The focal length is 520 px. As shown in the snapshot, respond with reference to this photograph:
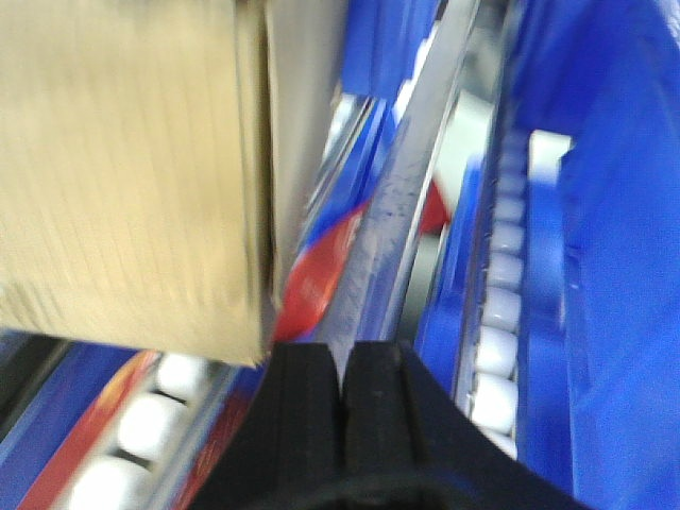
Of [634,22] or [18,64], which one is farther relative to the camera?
[634,22]

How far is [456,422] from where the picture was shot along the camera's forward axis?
3.28 inches

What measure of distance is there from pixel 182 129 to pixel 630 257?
0.24 meters

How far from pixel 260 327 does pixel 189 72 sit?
141 mm

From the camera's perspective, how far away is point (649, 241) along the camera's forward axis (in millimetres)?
271

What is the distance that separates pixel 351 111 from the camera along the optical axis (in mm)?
569

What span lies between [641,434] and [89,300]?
263 mm

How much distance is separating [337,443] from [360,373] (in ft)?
0.07

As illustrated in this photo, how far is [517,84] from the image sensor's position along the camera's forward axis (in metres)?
0.53

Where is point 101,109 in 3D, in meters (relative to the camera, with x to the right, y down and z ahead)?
(-0.085, -0.046, 0.189)

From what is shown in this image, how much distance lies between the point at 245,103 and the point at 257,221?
58 mm

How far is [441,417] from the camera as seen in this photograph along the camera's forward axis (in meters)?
0.09

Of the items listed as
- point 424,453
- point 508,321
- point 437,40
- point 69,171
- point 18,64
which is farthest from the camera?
point 437,40

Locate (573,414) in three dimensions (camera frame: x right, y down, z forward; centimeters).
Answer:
(13.1, 9.9, 29.7)

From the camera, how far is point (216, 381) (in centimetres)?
30.3

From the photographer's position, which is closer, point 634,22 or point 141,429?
point 141,429

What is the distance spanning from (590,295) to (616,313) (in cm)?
5.5

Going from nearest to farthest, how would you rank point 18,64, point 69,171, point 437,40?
point 18,64 → point 69,171 → point 437,40

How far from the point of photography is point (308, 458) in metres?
0.08

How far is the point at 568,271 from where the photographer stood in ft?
1.26

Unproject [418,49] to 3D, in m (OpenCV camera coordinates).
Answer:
(0.087, -0.210, 0.584)

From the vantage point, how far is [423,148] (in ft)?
1.50

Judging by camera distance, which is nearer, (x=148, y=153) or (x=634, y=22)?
(x=148, y=153)
